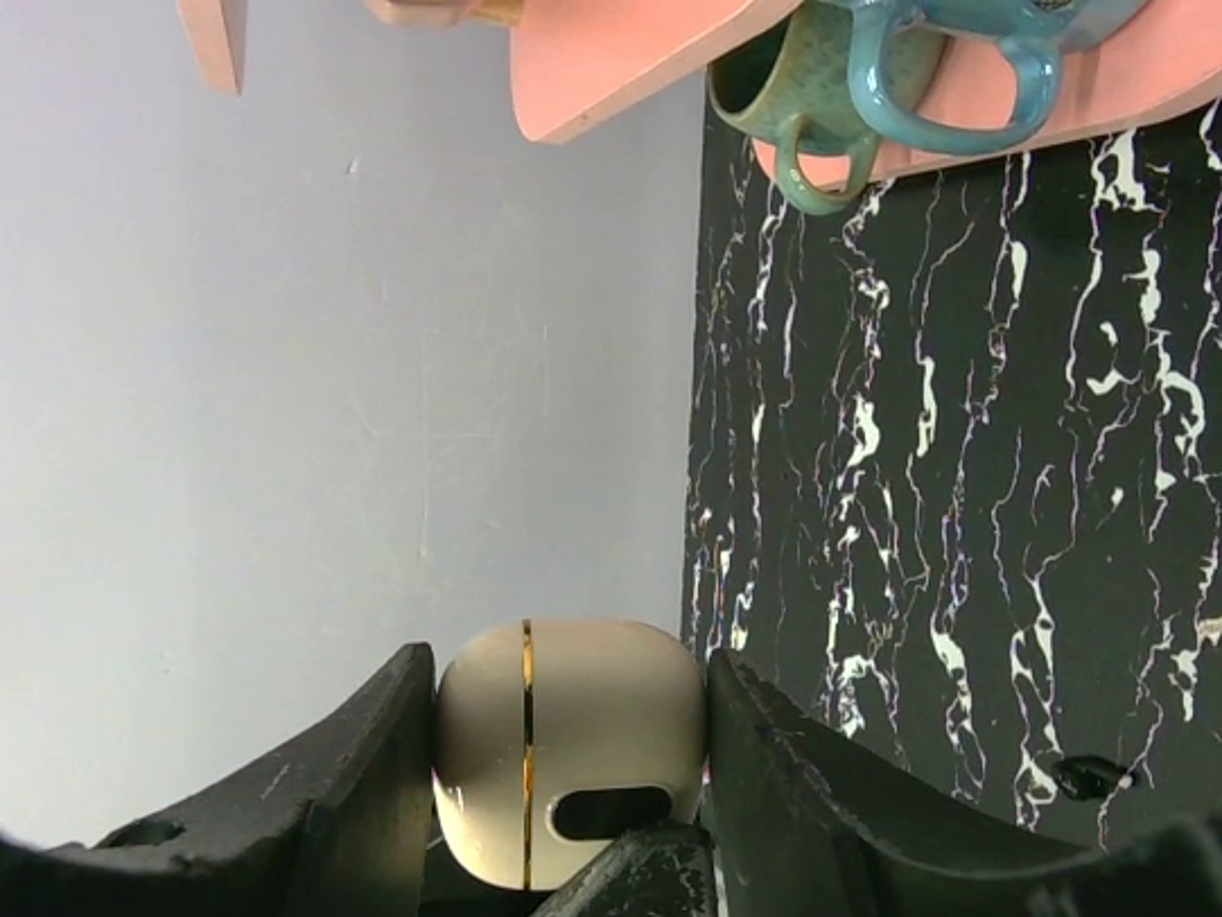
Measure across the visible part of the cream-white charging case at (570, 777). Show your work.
Actual size: about 4.1 cm
Edges: (570, 619), (570, 877)
Size in the image = 877 - 619 = 258 px
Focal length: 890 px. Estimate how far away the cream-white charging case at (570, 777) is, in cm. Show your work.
Depth = focal length * actual size / size in the image = 890 * 4.1 / 258 = 14.1 cm
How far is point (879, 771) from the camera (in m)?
0.091
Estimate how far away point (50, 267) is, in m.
0.622
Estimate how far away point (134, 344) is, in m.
0.645
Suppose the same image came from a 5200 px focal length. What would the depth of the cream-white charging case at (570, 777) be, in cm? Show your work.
Depth = focal length * actual size / size in the image = 5200 * 4.1 / 258 = 82.6 cm
